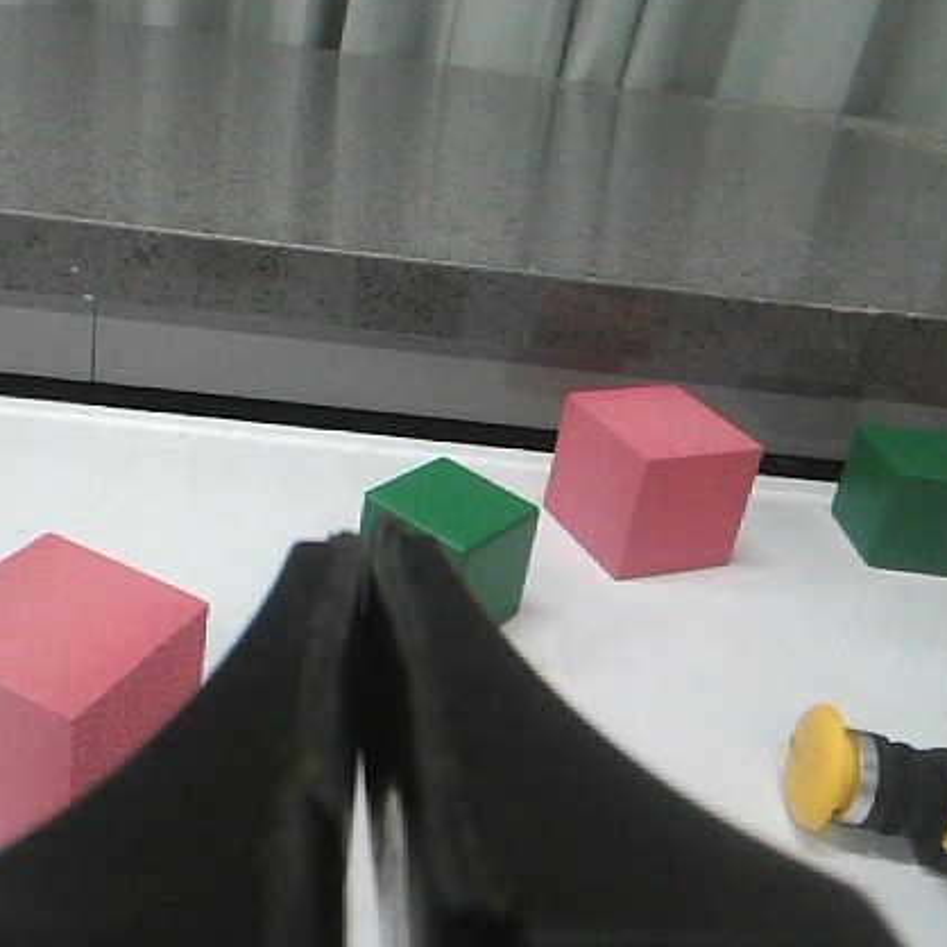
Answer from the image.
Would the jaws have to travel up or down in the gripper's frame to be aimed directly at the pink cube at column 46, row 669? down
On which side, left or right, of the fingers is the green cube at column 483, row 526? right
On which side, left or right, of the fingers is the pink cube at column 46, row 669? left
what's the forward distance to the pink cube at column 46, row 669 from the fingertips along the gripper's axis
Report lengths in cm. 15.0 centimeters
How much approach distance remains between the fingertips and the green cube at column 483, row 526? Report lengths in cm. 25.9 centimeters
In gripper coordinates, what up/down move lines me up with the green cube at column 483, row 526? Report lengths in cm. 12.7 centimeters down
